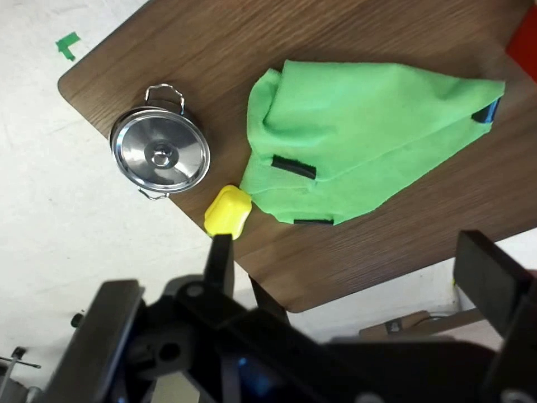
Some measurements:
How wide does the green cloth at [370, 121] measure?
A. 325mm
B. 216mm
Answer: B
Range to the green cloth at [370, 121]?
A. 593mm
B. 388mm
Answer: B
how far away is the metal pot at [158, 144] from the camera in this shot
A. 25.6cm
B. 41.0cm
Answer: B
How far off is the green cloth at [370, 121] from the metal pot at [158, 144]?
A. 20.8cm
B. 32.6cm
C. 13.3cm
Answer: A
